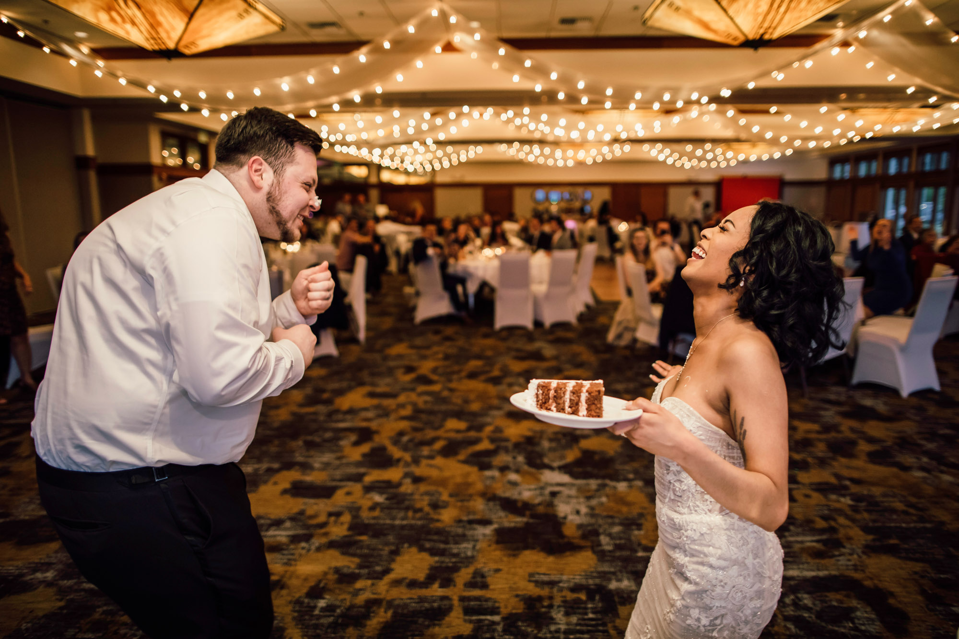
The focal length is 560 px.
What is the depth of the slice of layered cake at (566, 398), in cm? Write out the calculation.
Edge pixels: (528, 389), (604, 389)
Actual span ≈ 16.8 cm
Span in the image = 604 − 528 = 76 px
Depth = focal length × actual span / span in the image = 560 × 16.8 / 76 = 123.8 cm
